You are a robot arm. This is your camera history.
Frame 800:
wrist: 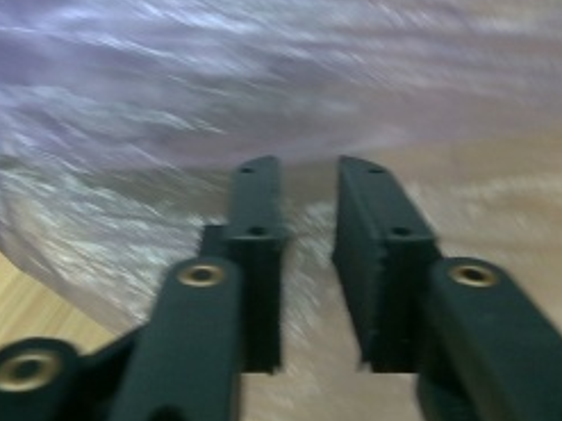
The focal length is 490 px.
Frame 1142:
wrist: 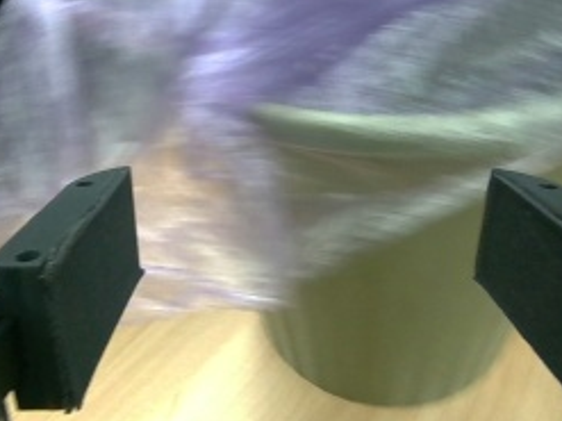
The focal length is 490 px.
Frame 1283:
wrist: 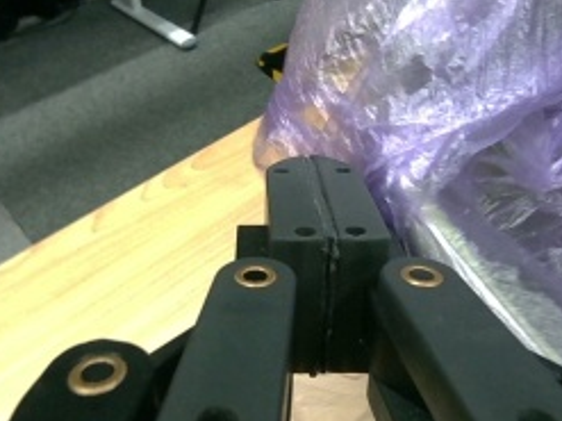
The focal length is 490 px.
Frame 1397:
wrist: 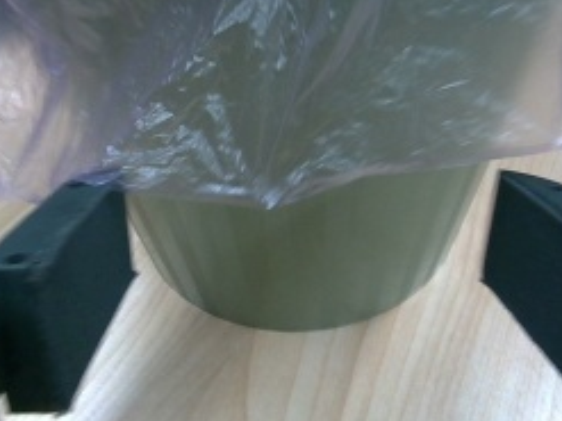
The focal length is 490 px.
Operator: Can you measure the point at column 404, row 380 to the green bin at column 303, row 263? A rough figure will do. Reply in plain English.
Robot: Best guess: 64 millimetres.
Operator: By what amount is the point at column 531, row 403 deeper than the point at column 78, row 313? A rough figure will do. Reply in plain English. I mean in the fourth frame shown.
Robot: The gap is 104 millimetres.
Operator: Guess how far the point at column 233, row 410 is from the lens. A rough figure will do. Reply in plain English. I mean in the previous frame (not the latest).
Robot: Looks like 52 millimetres.
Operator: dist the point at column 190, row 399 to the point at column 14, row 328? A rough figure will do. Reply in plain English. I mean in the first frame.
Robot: Somewhere around 369 millimetres.
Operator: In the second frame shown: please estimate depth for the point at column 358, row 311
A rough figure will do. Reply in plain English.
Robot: Close to 221 millimetres.
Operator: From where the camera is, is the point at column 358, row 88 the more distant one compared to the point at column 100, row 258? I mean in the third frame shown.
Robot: No.
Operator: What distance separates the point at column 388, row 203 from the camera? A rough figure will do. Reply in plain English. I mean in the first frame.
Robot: Somewhere near 90 millimetres.
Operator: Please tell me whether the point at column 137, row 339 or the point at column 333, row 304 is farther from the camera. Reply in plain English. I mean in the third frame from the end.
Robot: The point at column 137, row 339, I'd say.
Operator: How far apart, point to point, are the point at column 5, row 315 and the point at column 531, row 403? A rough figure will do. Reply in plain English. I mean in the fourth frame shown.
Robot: It's about 182 millimetres.
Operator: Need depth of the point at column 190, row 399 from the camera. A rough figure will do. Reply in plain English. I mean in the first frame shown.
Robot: I'd say 51 millimetres.
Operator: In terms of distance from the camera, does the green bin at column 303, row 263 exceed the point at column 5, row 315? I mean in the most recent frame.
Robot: Yes.
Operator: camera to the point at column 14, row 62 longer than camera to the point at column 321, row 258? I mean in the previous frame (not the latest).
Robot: Yes.
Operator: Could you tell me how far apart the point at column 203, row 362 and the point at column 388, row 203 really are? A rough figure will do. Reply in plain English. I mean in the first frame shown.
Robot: They're about 48 millimetres apart.
